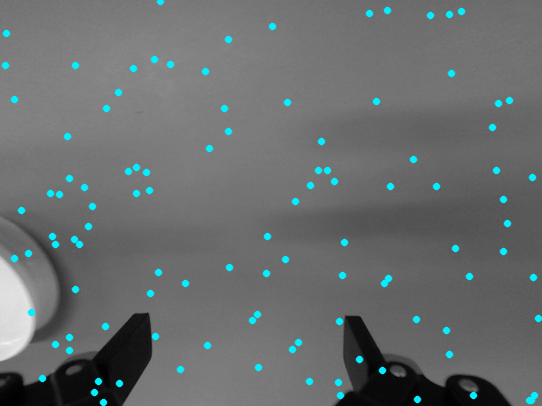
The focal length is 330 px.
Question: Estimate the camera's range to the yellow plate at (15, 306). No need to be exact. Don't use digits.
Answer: thirty-seven centimetres

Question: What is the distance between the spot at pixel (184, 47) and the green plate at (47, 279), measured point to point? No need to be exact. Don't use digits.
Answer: thirty-one centimetres

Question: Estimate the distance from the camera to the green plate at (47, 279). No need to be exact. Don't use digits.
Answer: thirty-eight centimetres

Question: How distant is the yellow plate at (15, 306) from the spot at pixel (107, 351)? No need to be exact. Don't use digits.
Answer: thirty-five centimetres

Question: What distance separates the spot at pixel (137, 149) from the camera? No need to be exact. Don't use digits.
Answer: thirty-three centimetres

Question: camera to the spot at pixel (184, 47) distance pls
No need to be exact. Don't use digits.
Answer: thirty centimetres

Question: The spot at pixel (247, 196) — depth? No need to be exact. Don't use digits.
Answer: thirty-four centimetres

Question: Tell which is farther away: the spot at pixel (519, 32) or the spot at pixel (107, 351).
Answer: the spot at pixel (519, 32)

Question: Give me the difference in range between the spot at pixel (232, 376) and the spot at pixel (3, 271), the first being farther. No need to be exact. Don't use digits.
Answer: six centimetres

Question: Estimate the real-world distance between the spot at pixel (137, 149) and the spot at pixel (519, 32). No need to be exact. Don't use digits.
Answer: thirty-six centimetres

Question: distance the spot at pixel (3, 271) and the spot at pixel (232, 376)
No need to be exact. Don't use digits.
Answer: twenty-nine centimetres

